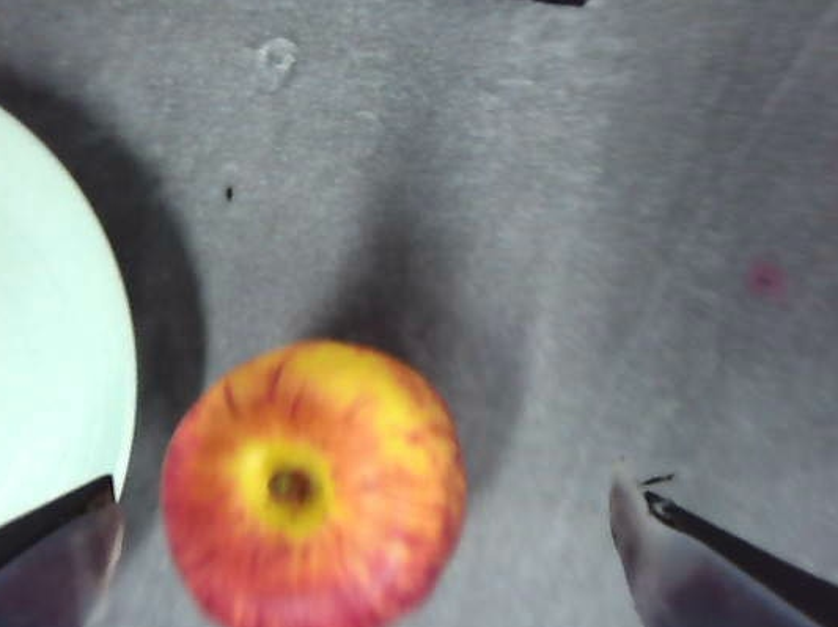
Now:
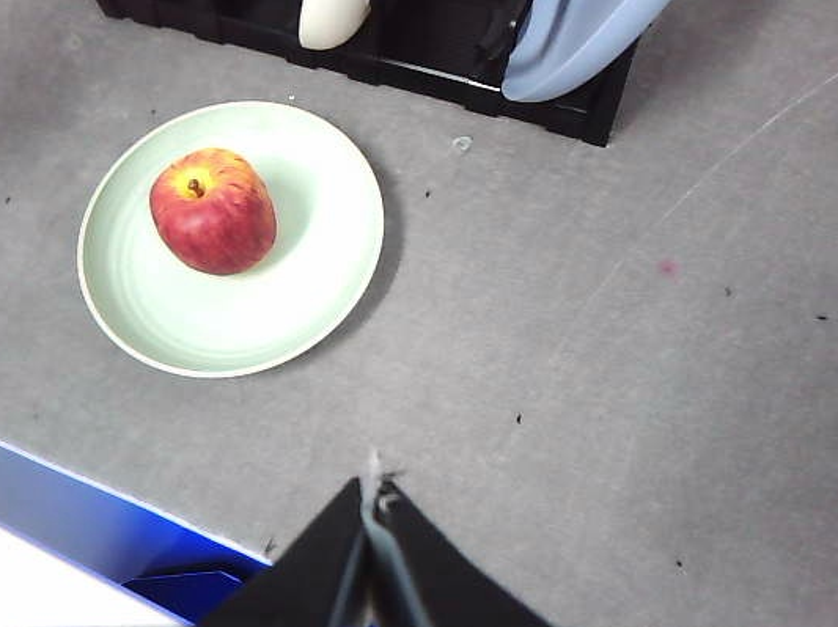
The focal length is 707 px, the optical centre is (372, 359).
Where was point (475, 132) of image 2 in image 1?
[300, 24]
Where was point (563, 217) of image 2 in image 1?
[523, 196]
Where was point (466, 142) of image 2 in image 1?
[285, 51]
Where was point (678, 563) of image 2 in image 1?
out of view
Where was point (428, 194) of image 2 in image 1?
[229, 193]
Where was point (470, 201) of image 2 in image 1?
[321, 195]
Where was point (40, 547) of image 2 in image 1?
out of view
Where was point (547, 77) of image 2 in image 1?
out of view
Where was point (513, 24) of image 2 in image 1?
out of view
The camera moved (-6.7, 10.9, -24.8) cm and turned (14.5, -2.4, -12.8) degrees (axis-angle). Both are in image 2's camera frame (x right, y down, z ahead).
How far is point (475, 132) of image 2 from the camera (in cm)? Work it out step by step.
In image 1: (300, 24)
Lens distortion: small
With the camera's turn undone = (300, 24) rotated by (-14.5, 2.4, 12.8) degrees = (385, 219)
Parallax in x = 385 - 475 = -90 px
Pixels from centre = 385 - 372 = 13 px
Depth = (focal length × move right - pixels from centre × move ahead) / parallax = (707 × (-6.7) - 13 × (-24.8)) / (-90) = (-4736.9 - (-322.4)) / (-90) = -4414.5 / (-90) = 49.0 cm
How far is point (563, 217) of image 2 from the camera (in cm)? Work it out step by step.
In image 1: (523, 196)
Lens distortion: small
With the camera's turn undone = (523, 196) rotated by (-14.5, 2.4, 12.8) degrees = (563, 416)
Parallax in y = 416 - 217 = 199 px
Pixels from centre = 416 - 359 = 57 px
Depth = (focal length × move down - pixels from centre × move ahead) / parallax = (707 × 10.9 - 57 × (-24.8)) / 199 = (7706.3 - (-1413.6)) / 199 = 9119.9 / 199 = 45.8 cm
